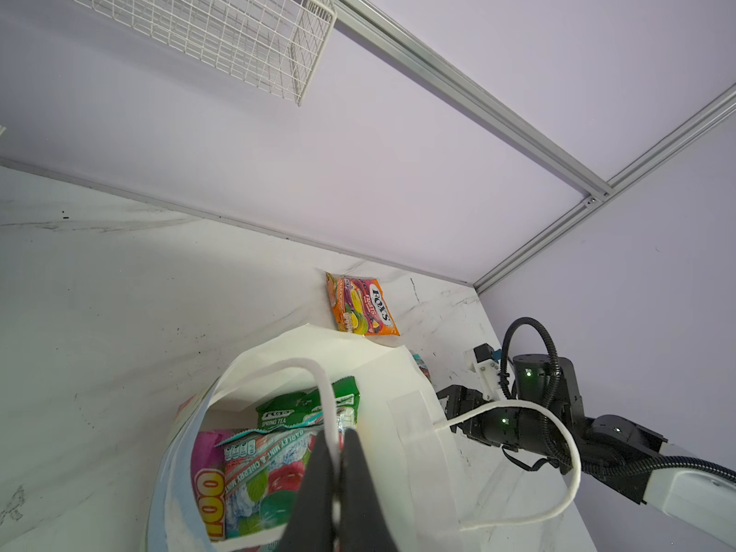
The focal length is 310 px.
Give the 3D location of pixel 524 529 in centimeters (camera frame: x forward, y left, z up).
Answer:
(59.8, -28.0, -42.9)

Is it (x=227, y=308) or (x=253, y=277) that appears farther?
(x=253, y=277)

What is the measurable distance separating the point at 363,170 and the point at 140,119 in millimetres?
373

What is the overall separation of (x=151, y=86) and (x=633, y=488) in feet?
2.505

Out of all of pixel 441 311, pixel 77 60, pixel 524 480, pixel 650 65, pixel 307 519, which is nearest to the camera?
pixel 307 519

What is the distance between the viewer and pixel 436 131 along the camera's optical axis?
575 millimetres

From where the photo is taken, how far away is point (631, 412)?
0.730 m

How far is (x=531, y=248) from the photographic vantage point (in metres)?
0.927

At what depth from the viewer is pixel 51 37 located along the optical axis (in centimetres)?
34.2

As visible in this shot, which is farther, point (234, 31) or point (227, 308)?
point (227, 308)

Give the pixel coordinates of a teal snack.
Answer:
[258,473]

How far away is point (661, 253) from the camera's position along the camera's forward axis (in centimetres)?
73.0

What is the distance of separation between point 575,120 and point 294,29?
544 mm

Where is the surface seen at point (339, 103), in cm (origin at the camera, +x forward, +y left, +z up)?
(49.1, 4.7, 25.9)

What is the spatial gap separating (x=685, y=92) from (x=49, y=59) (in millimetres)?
1048

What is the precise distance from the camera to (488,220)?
810mm

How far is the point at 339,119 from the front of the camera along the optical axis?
512mm

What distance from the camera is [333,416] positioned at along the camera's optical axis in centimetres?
10.0
